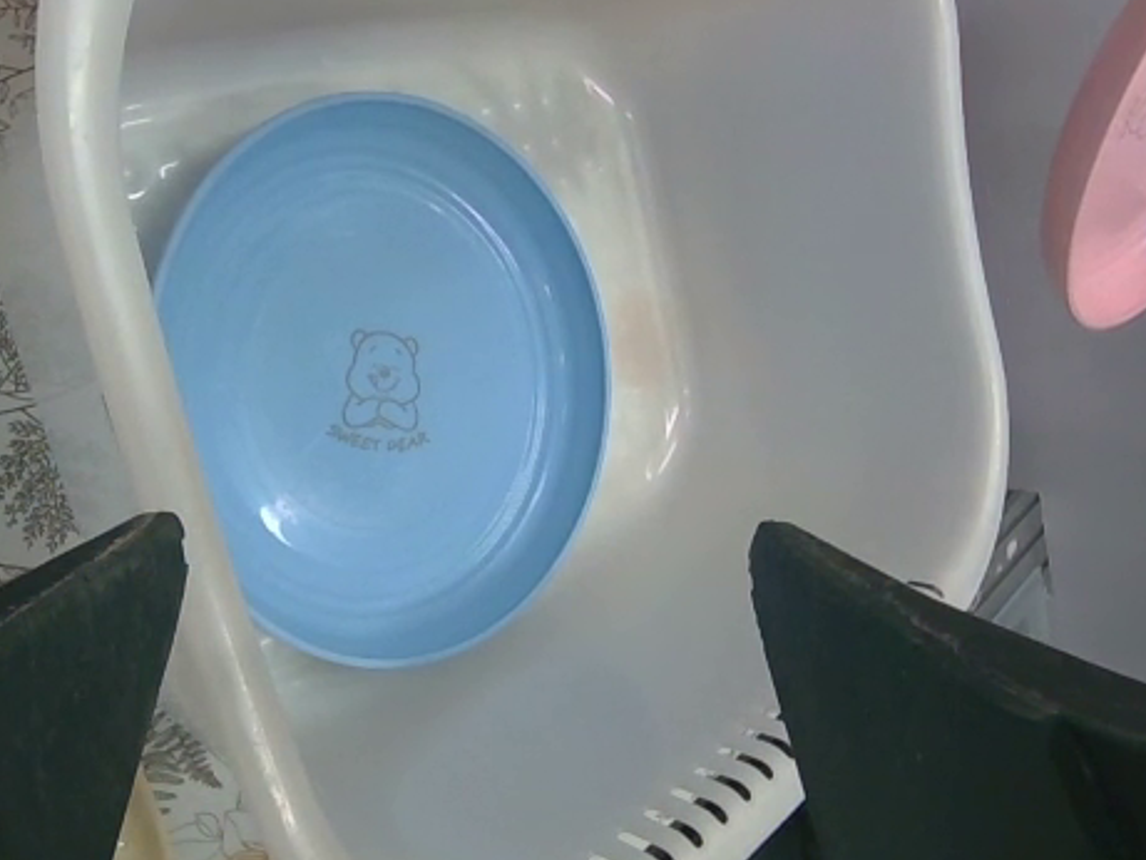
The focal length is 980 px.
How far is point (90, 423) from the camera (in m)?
0.298
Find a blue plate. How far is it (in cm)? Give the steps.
Position in the image: (379, 299)
Edges: (314, 102), (479, 639)
Size in the image = √((479 − 314)² + (639 − 102)²) = 562 px
Physical size ≈ 20.1 cm
Depth = focal length × physical size / size in the image = 980 × 20.1 / 562 = 35.0 cm
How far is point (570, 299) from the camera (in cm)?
39.7
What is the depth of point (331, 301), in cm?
34.4
